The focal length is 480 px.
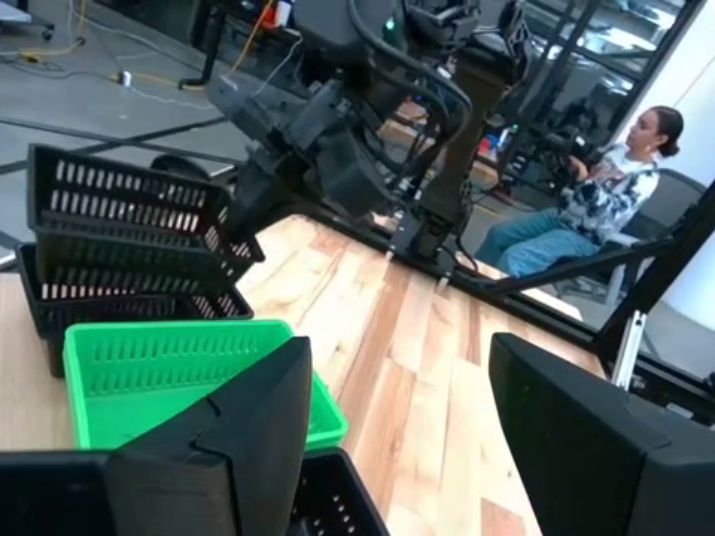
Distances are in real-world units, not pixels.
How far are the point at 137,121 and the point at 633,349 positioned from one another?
316.7 cm

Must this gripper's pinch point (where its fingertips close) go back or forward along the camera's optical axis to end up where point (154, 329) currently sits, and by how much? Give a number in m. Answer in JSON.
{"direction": "forward", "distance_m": 0.212}

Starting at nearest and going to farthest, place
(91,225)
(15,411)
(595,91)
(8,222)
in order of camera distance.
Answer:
(15,411)
(91,225)
(8,222)
(595,91)

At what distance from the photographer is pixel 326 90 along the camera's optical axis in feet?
1.21

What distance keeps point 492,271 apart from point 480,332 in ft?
0.76

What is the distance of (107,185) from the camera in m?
0.40

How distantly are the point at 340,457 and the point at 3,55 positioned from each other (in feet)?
12.93

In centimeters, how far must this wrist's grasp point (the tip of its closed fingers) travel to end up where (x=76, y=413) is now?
21.8

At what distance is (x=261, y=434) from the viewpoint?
69 millimetres

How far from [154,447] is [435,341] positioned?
0.64m

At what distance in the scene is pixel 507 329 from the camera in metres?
0.80

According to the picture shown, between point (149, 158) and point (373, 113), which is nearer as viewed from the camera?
point (373, 113)

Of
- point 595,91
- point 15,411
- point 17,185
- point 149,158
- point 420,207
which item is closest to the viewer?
point 15,411

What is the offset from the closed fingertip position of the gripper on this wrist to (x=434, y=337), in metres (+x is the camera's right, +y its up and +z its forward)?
(0.100, -0.079, 0.579)

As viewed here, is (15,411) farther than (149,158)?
No

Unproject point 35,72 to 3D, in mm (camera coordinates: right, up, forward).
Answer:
(-2128, 1291, 3148)

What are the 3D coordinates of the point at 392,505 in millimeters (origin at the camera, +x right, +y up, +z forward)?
(30, -207, 416)

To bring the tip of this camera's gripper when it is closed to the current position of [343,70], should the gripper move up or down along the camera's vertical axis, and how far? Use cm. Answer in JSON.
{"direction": "up", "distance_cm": 16.7}

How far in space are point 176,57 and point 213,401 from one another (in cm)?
495.3

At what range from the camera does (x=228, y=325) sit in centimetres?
35.2

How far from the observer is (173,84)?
3.84m

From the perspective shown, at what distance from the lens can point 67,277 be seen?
358mm

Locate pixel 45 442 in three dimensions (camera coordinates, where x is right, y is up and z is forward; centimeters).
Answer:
(-19.9, -11.2, 30.3)

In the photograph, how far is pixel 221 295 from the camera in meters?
0.43

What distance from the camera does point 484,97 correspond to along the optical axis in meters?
0.63

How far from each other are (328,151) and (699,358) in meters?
3.92

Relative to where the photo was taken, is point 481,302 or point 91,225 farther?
point 481,302
